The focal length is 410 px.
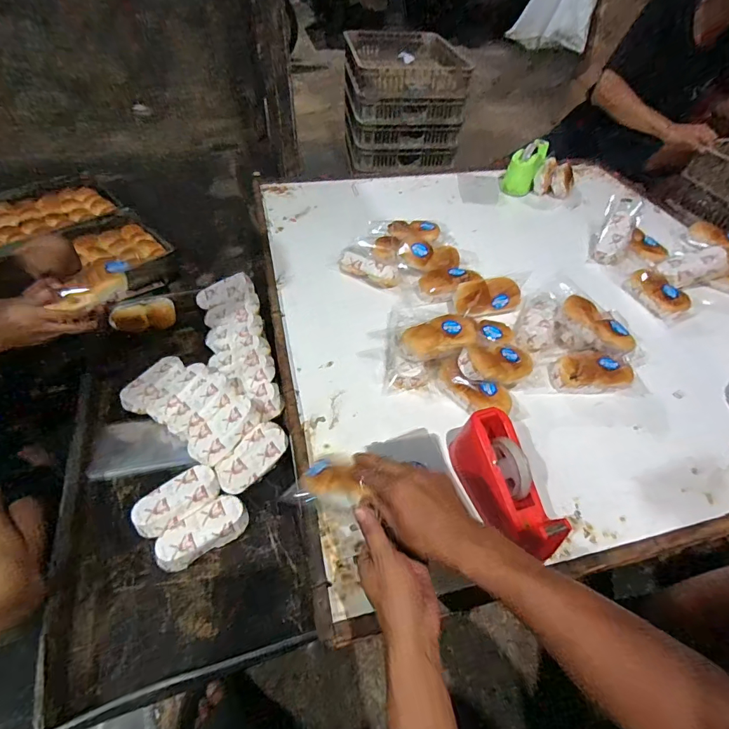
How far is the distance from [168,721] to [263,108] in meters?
2.266

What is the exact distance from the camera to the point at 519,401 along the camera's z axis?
0.762m

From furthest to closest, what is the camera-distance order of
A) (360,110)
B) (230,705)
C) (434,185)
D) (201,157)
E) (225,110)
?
(225,110) > (201,157) > (360,110) > (434,185) > (230,705)

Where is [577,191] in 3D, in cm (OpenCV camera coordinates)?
(68.6, -55.7, 132.7)

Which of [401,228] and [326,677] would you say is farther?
[401,228]

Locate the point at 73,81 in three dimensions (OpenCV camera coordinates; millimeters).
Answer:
(-1286, -1250, 1820)

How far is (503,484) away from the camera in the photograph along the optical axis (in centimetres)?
56.4

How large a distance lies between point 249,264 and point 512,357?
1.035 metres

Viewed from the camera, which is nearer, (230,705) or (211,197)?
(230,705)

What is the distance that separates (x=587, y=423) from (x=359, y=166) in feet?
4.299

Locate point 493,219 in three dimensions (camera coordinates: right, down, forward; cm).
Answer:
(37.0, -41.7, 118.4)

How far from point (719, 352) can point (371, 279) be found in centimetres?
75.6

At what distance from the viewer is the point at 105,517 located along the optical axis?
727mm

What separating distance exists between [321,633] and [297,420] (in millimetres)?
306

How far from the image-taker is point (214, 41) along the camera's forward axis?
6.006 feet

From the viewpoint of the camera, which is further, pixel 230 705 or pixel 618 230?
pixel 618 230

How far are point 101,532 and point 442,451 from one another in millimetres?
602

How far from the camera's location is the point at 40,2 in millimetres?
1613

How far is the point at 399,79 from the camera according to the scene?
139.6 cm

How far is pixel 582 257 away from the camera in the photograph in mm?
1049

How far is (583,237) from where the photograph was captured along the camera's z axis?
43.00 inches

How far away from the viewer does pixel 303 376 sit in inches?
29.57

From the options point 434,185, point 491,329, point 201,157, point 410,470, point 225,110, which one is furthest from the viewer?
point 225,110
